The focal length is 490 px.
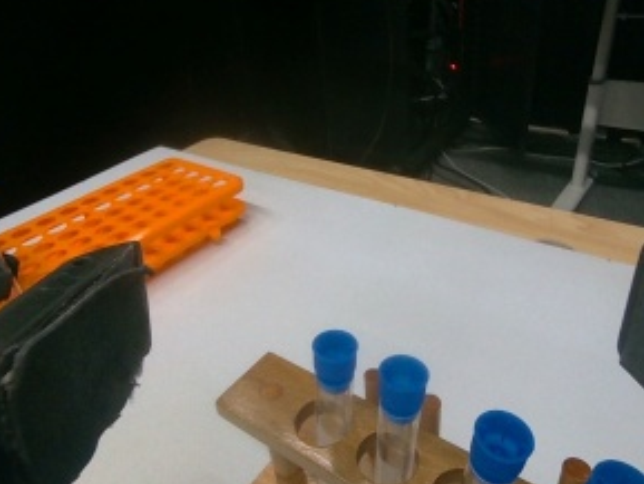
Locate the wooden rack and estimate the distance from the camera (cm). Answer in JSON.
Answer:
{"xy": [308, 411], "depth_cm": 20.3}

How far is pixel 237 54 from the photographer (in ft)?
5.43

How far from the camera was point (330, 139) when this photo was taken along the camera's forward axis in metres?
1.73

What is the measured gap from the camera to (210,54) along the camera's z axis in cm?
163.9

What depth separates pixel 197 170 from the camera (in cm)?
51.2

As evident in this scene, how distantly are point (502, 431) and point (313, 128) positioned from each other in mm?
1648

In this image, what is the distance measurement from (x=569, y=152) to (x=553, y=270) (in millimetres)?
1834

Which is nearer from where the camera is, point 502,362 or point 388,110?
point 502,362

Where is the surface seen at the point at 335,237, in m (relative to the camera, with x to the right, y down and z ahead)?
(0.013, -0.004, 0.462)

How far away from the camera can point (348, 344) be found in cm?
17.4

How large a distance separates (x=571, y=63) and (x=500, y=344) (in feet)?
6.21

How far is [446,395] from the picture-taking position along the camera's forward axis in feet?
0.98

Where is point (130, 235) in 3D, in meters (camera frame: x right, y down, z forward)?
(-0.161, -0.006, 0.410)

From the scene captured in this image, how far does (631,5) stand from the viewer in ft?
4.84

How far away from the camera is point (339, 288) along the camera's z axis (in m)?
0.40

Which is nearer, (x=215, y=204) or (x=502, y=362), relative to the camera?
(x=502, y=362)

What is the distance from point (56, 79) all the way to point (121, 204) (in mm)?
922

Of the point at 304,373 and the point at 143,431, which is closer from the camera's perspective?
the point at 304,373
